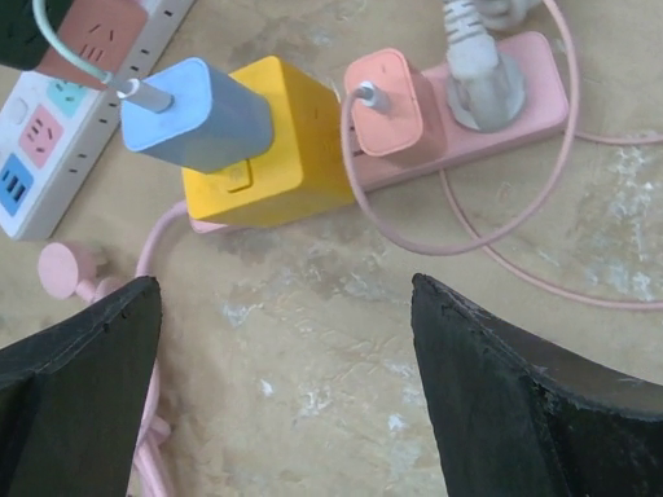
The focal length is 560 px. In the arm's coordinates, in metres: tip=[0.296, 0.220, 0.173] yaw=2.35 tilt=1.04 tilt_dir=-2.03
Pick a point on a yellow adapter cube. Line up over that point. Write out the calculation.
Yellow adapter cube: at (273, 189)
Spot straight below the gripper: (437, 284)
Gap right in the image ≈ -0.040 m
Gap up in the image ≈ 0.039 m
Image right, in the arm's axes = (cos(yaw), sin(yaw)) = (cos(2.35), sin(2.35)) = (-0.703, 0.711)
Image up, in the arm's axes = (-sin(yaw), cos(yaw)) = (-0.711, -0.703)
Move = gap right × image right + gap up × image up = -0.040 × (-0.703, 0.711) + 0.039 × (-0.711, -0.703) = (0.000, -0.056) m
Goal = tip + move = (0.296, 0.220) + (0.000, -0.056) = (0.296, 0.164) m
Length of the move = √(0.000² + (-0.056)²) = 0.056 m
Lined up before the move (within 0.02 m)? 0.056 ≥ 0.02, so no
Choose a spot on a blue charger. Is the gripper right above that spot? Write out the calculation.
Blue charger: at (209, 133)
Spot straight below the gripper: (437, 284)
Gap right in the image ≈ -0.048 m
Gap up in the image ≈ 0.056 m
Image right, in the arm's axes = (cos(yaw), sin(yaw)) = (cos(2.35), sin(2.35)) = (-0.703, 0.711)
Image up, in the arm's axes = (-sin(yaw), cos(yaw)) = (-0.711, -0.703)
Move = gap right × image right + gap up × image up = -0.048 × (-0.703, 0.711) + 0.056 × (-0.711, -0.703) = (-0.006, -0.073) m
Goal = tip + move = (0.296, 0.220) + (-0.006, -0.073) = (0.290, 0.147) m
Length of the move = √((-0.006)² + (-0.073)²) = 0.073 m
Lined up (within 0.02 m)? 0.073 ≥ 0.02, so no
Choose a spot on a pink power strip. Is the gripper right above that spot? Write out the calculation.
Pink power strip: at (525, 47)
Spot straight below the gripper: (437, 284)
Gap right in the image ≈ 0.051 m
Gap up in the image ≈ 0.103 m
Image right, in the arm's axes = (cos(yaw), sin(yaw)) = (cos(2.35), sin(2.35)) = (-0.703, 0.711)
Image up, in the arm's axes = (-sin(yaw), cos(yaw)) = (-0.711, -0.703)
Move = gap right × image right + gap up × image up = 0.051 × (-0.703, 0.711) + 0.103 × (-0.711, -0.703) = (-0.109, -0.036) m
Goal = tip + move = (0.296, 0.220) + (-0.109, -0.036) = (0.187, 0.184) m
Length of the move = √((-0.109)² + (-0.036)²) = 0.115 m
Lined up (within 0.02 m)? 0.115 ≥ 0.02, so no
